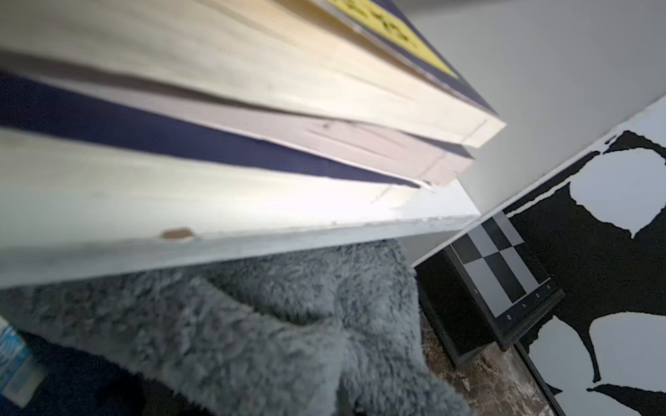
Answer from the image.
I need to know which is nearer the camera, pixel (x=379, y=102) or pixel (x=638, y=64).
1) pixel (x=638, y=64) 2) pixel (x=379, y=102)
2
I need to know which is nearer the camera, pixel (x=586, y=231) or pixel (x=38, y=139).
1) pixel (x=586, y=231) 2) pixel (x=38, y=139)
2
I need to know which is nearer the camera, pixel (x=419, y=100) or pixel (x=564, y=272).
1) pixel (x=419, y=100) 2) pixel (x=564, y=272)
1
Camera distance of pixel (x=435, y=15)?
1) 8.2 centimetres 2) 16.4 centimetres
2
